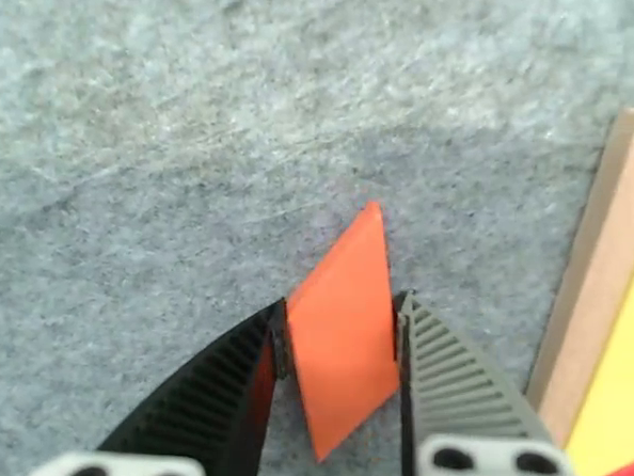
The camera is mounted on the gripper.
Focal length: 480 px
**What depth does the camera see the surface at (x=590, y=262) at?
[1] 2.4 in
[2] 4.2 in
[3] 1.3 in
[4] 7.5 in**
[2]

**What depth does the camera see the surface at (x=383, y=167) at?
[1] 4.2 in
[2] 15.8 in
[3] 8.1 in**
[1]

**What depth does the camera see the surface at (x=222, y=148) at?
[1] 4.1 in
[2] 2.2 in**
[1]

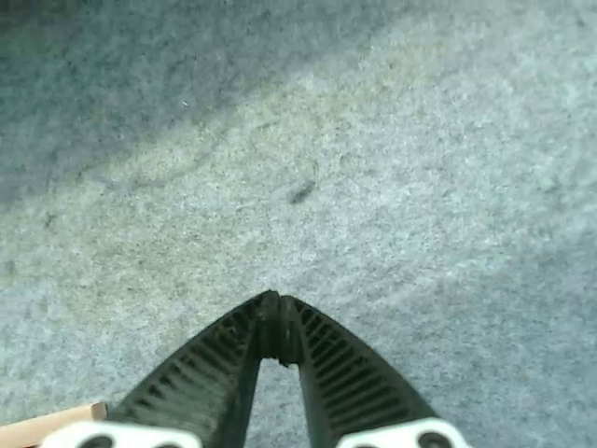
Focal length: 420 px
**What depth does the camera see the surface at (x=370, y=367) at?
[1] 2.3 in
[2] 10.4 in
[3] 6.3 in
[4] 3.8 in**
[4]

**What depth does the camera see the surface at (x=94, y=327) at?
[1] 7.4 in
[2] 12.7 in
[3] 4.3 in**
[1]

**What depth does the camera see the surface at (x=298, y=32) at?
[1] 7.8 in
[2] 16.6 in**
[1]

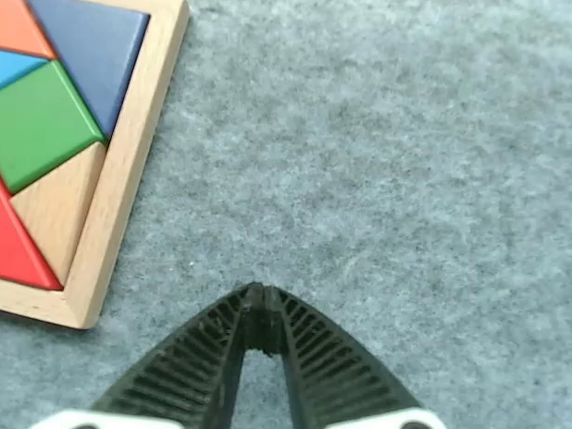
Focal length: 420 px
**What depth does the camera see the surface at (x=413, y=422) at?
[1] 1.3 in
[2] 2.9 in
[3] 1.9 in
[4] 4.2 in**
[2]

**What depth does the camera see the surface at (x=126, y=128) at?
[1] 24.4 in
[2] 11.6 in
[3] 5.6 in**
[3]

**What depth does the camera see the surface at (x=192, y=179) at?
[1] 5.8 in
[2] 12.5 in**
[1]

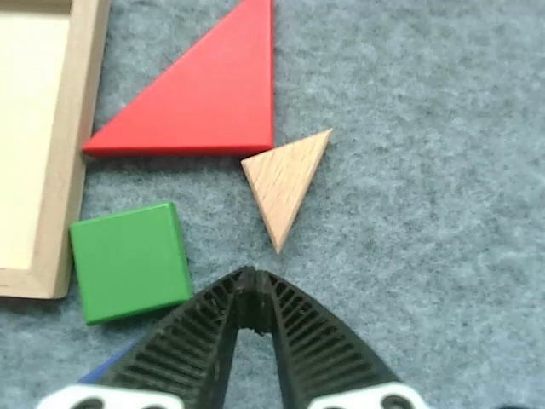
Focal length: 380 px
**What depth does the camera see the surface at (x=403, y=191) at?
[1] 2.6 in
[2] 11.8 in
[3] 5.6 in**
[3]

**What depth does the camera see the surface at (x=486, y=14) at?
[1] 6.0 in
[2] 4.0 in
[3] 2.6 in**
[1]

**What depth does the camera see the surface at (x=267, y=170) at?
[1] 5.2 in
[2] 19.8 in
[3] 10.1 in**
[1]

